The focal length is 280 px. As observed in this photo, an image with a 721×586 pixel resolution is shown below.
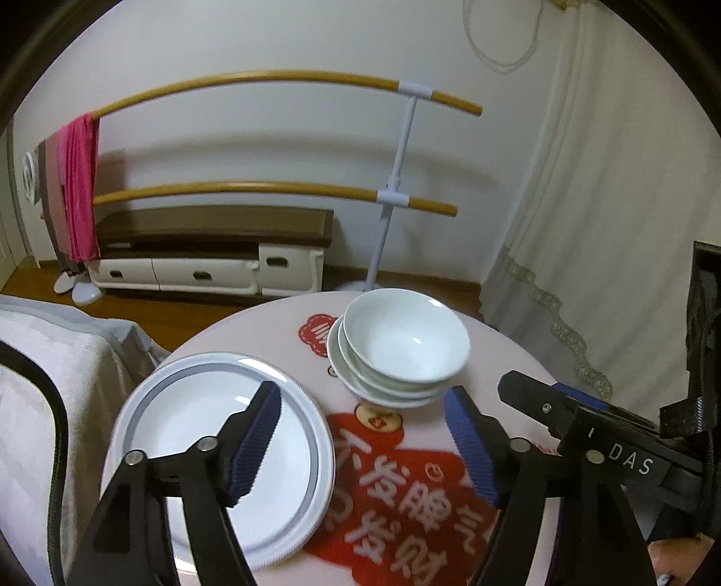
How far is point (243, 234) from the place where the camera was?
1.115 meters

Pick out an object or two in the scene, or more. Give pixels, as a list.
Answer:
- pink cloth (81, 189)

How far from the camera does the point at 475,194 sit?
1380 mm

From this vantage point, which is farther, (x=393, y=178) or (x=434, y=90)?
(x=393, y=178)

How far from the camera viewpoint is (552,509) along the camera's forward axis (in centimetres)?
23.1

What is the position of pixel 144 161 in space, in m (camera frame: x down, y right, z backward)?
(-0.848, -1.211, -1.029)

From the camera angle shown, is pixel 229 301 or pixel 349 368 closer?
pixel 349 368

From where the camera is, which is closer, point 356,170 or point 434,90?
point 434,90

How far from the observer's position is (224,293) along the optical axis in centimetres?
129.4

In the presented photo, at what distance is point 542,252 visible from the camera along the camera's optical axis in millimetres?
1122

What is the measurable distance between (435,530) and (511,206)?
65.83 inches

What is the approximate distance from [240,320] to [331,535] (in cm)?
30.3

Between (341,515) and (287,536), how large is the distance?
6.5 centimetres

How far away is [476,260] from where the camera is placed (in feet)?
5.508

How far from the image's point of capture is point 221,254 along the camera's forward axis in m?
1.181

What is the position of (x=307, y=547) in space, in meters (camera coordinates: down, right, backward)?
(0.219, -0.052, -0.195)

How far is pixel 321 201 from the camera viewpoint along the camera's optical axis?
54.34 inches

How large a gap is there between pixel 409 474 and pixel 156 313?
1.522 meters
